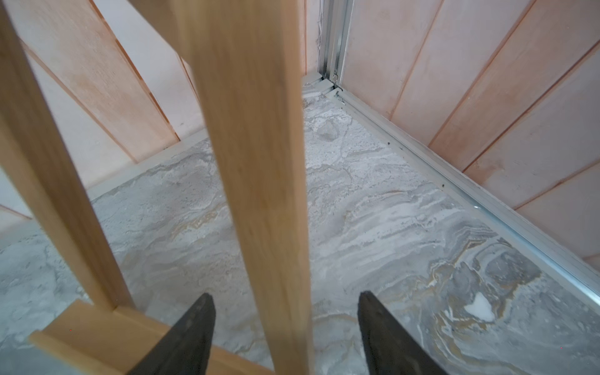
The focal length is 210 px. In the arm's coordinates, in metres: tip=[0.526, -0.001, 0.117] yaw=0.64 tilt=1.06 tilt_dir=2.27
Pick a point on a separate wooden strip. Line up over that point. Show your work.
Separate wooden strip: at (40, 152)
Spot straight below the gripper: (299, 320)
Offset right in the image ≈ -0.095 m
Offset up in the image ≈ 0.043 m
Image right, in the arm's axes = (cos(yaw), sin(yaw)) = (cos(0.64), sin(0.64)) = (0.802, 0.597)
Image up, in the arm's axes = (-sin(yaw), cos(yaw)) = (-0.597, 0.802)
Move = offset right × image right + offset up × image up = -0.095 × (0.802, 0.597) + 0.043 × (-0.597, 0.802) = (-0.102, -0.022) m
New position = tip + move = (0.526, -0.001) + (-0.102, -0.022) = (0.424, -0.023) m
Length of the move = √((-0.102)² + (-0.022)²) = 0.104 m
Lined up before moving (within 0.02 m)? 0.104 ≥ 0.02, so no
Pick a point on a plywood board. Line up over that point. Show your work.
Plywood board: at (523, 61)
Spot straight below the gripper: (299, 320)
Offset right in the image ≈ 0.222 m
Offset up in the image ≈ 0.195 m
Image right, in the arm's axes = (cos(yaw), sin(yaw)) = (cos(0.64), sin(0.64)) = (0.802, 0.597)
Image up, in the arm's axes = (-sin(yaw), cos(yaw)) = (-0.597, 0.802)
Move = offset right × image right + offset up × image up = 0.222 × (0.802, 0.597) + 0.195 × (-0.597, 0.802) = (0.062, 0.289) m
New position = tip + move = (0.526, -0.001) + (0.062, 0.289) = (0.588, 0.288) m
Length of the move = √(0.062² + 0.289²) = 0.296 m
Lined up before moving (within 0.02 m)? 0.296 ≥ 0.02, so no
